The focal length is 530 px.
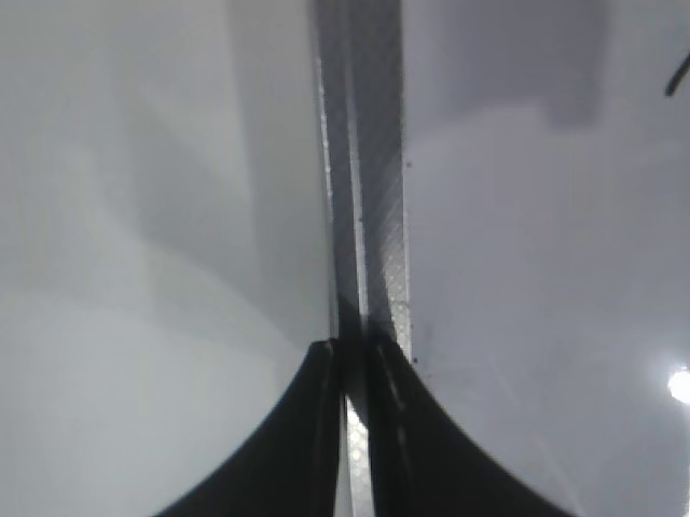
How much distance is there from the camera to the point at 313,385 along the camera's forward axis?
0.311 feet

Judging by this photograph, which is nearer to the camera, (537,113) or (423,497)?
(423,497)

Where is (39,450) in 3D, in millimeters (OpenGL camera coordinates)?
(-87, -60, -152)

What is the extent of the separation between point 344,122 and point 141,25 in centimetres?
5.1

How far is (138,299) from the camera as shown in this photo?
5.52 inches

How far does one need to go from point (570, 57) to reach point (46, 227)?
13.1 cm

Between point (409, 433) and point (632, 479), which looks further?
point (632, 479)

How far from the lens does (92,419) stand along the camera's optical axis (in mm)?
150

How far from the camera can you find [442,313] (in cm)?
14.1

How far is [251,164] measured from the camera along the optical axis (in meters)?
0.13

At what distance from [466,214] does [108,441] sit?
0.12 meters

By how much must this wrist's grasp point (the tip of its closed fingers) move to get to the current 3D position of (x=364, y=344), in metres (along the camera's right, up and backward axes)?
(0.002, 0.010, -0.009)

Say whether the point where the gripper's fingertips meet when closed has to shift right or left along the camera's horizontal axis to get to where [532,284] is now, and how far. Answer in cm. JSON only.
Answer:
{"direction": "right", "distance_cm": 4.7}

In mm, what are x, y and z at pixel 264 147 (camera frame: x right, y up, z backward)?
(-20, 23, -130)

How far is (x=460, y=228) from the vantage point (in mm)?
134

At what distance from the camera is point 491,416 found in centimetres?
15.3

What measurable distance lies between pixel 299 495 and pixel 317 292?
0.08 m

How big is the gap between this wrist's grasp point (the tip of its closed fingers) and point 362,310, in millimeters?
20

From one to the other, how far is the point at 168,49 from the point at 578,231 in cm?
10.9

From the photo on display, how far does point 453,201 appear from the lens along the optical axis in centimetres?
13.1

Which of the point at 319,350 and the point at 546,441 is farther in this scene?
the point at 546,441

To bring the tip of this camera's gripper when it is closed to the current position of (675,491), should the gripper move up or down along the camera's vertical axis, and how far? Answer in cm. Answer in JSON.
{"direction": "down", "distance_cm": 4.5}

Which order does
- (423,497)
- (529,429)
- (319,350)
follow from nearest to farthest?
1. (423,497)
2. (319,350)
3. (529,429)

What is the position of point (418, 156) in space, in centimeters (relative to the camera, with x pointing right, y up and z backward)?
(1.8, 2.0, -12.7)

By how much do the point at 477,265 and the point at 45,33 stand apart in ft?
0.38

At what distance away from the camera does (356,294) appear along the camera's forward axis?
4.97 inches

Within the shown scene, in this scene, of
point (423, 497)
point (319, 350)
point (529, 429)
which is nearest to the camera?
point (423, 497)
